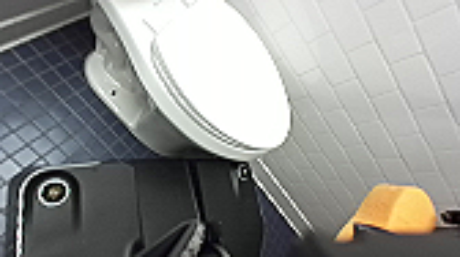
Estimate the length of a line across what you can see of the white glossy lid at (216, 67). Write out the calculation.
Actual size ≈ 40.4 cm
Edges: (181, 20), (275, 145)
Size in the image = √((275 - 181)² + (145 - 20)²) = 156 px
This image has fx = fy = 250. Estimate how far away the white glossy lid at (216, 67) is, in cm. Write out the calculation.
Distance = focal length · actual size / size in the image = 250 · 40.4 / 156 = 64.7 cm
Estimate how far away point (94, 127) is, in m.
0.86
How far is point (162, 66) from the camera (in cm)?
53.7
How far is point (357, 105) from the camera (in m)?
0.73
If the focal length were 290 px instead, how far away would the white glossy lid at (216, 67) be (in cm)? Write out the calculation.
Distance = focal length · actual size / size in the image = 290 · 40.4 / 156 = 75.1 cm
